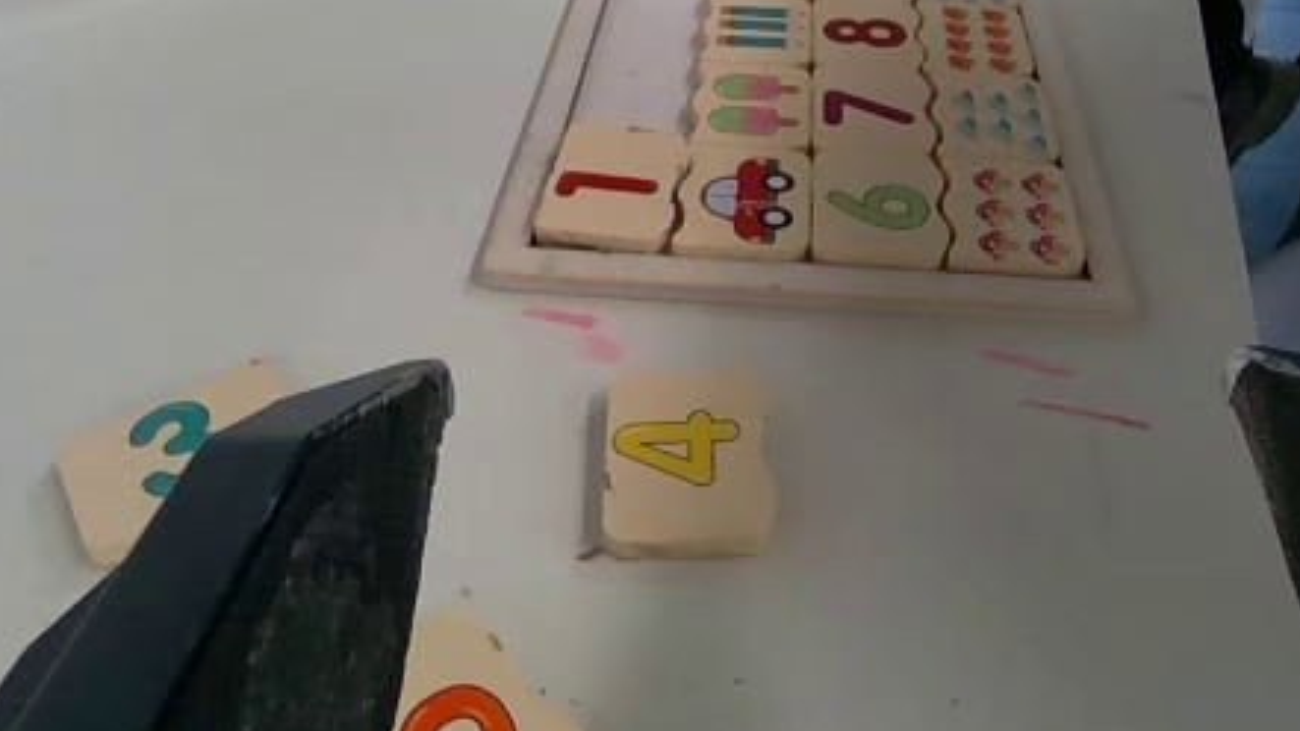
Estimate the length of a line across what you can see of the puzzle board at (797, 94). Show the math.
Actual span ≈ 13.2 cm
Edge pixels: (541, 82), (1080, 109)
Span in the image = sqrt((1080 - 541)^2 + (109 - 82)^2) = 540 px
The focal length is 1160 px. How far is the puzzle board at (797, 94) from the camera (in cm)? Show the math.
Distance = focal length * actual span / span in the image = 1160 * 13.2 / 540 = 28.4 cm
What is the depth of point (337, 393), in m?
0.085
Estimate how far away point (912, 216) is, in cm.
24.5
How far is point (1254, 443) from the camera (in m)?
0.100
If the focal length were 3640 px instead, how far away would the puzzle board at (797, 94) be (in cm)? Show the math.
Distance = focal length * actual span / span in the image = 3640 * 13.2 / 540 = 89.0 cm
